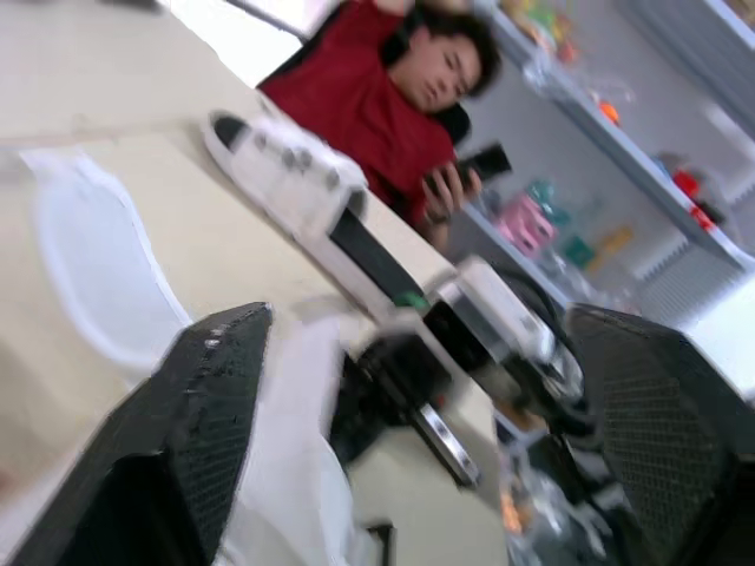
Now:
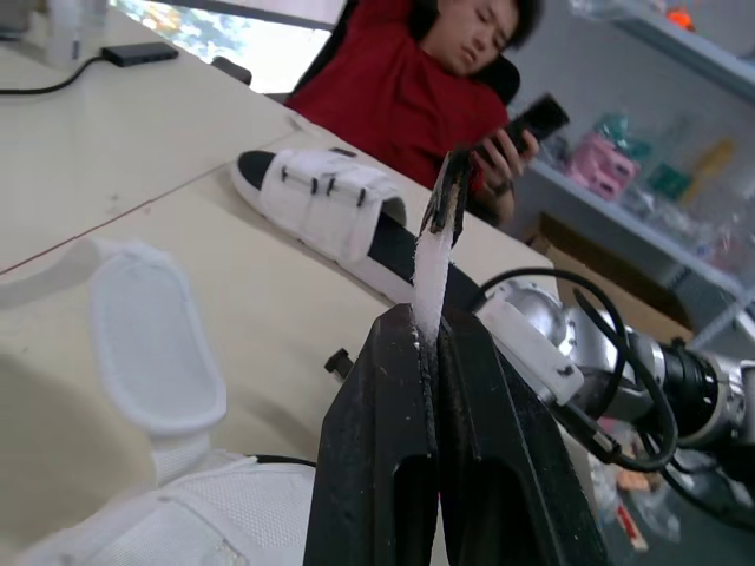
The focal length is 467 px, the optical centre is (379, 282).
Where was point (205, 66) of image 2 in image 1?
[184, 28]
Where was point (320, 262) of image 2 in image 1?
[279, 234]
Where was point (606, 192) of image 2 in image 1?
[526, 248]
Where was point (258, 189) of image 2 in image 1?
[231, 151]
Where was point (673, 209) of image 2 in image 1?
[579, 275]
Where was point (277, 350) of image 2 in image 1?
[234, 301]
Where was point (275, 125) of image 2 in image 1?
[245, 101]
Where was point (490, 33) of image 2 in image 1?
[453, 79]
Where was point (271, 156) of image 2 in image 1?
[242, 125]
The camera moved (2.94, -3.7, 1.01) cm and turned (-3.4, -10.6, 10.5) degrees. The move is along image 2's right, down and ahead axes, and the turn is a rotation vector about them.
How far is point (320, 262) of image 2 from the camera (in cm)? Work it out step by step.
Match in image 1: (279, 234)
Lens distortion: small
Corrected for the turn = (279, 234) rotated by (3.4, 10.6, -10.5) degrees = (357, 218)
Shift in y = 218 - 262 = -44 px
Pixels from centre = 218 - 282 = -64 px
Depth = (focal length * move down - pixels from centre * move ahead) / shift = (467 * (-3.7) - (-64) * 1.01) / (-44) = (-1727.9 - (-64.64)) / (-44) = -1663.26 / (-44) = 37.8 cm
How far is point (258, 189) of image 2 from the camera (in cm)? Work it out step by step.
Match in image 1: (231, 151)
Lens distortion: small
Corrected for the turn = (231, 151) rotated by (3.4, 10.6, -10.5) degrees = (297, 148)
Shift in y = 148 - 189 = -41 px
Pixels from centre = 148 - 282 = -134 px
Depth = (focal length * move down - pixels from centre * move ahead) / shift = (467 * (-3.7) - (-134) * 1.01) / (-41) = (-1727.9 - (-135.34)) / (-41) = -1592.56 / (-41) = 38.8 cm
